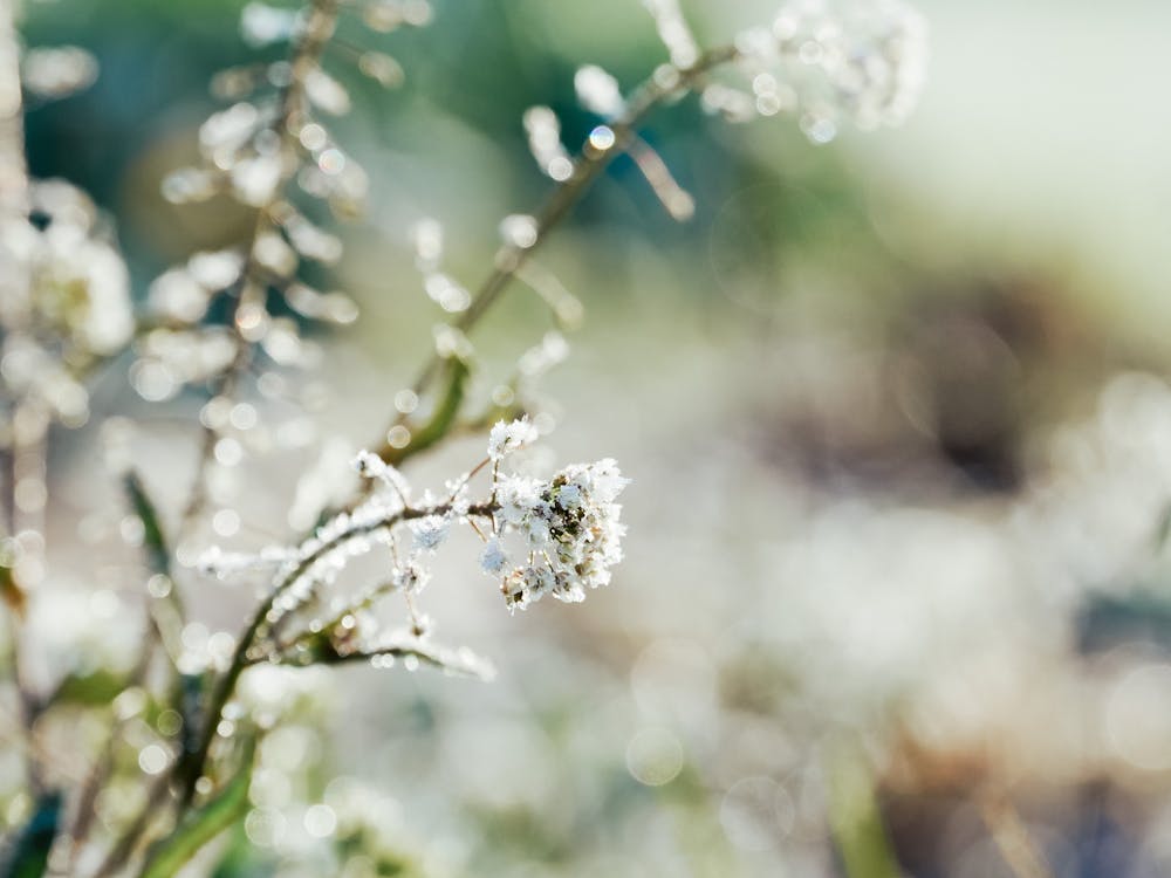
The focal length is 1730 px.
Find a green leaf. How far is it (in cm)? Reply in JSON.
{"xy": [149, 525], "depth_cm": 15.6}
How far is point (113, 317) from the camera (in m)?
0.183
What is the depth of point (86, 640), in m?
0.206
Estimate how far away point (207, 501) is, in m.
0.171
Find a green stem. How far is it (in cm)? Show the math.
Location: (561, 211)
Edges: (378, 453), (723, 46)
Apparent span = sqrt((723 - 378)**2 + (453 - 46)**2) = 534 px
Actual span ~ 4.8 cm
Distance = focal length * actual span / apparent span = 1730 * 4.8 / 534 = 15.6 cm
